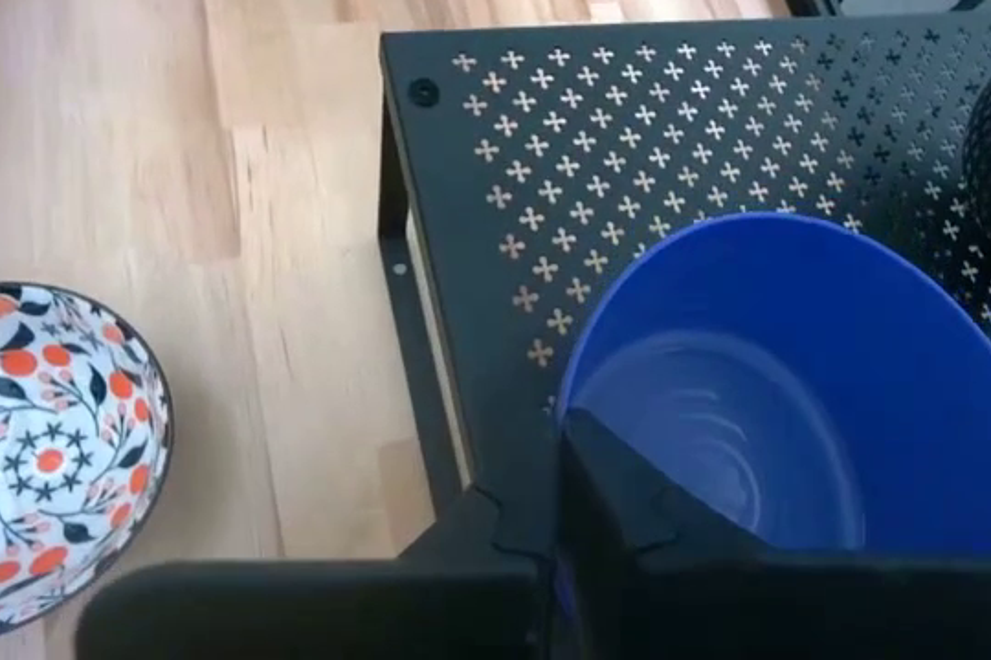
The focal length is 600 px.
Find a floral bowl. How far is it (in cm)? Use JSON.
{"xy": [44, 413], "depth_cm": 24.5}
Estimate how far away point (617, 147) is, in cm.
18.9
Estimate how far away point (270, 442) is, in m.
0.270
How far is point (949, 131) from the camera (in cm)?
22.3
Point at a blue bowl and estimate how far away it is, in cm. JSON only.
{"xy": [782, 363], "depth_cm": 15.0}
